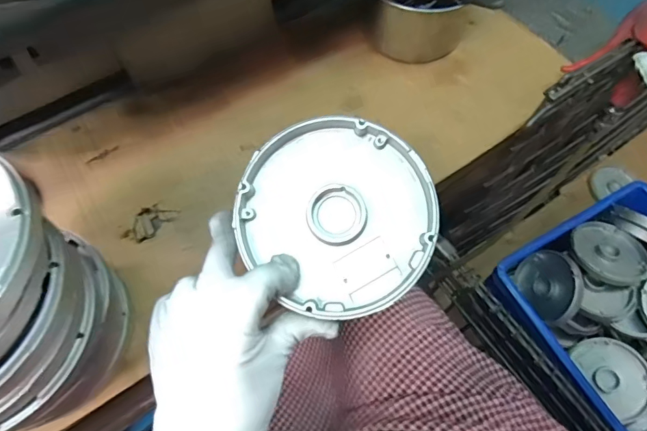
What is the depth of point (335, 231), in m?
0.30
